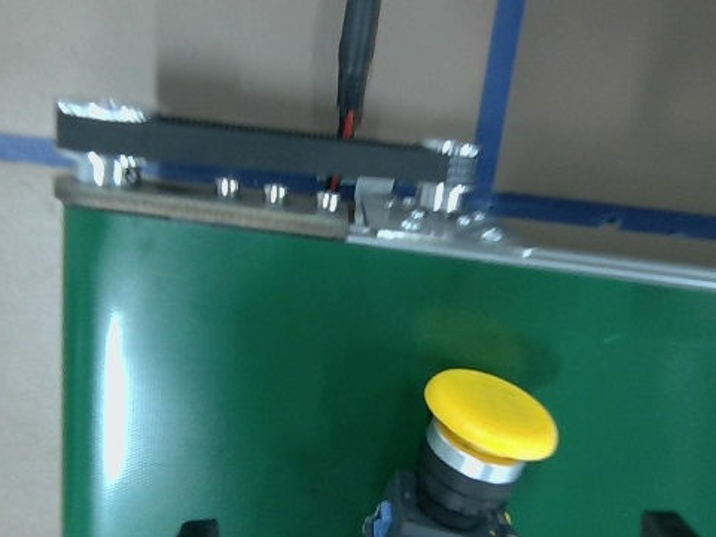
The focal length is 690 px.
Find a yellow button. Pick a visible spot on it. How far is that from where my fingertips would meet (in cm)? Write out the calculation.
Where the fingertips would meet: pixel (423, 531), depth: about 16.0 cm
Yellow button: pixel (480, 406), depth: about 19.3 cm
Forward = object depth - fingertip depth = 19.3 - 16.0 = 3.3 cm
Right of the fingertips: about 1.8 cm
Down from the fingertips: about -2.3 cm
Distance = sqrt(forward^2 + right^2 + down^2) = sqrt(3.3^2 + 1.8^2 + (-2.3)^2) = 4.4 cm
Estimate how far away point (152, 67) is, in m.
0.243
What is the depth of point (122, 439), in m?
0.209
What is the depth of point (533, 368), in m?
0.209
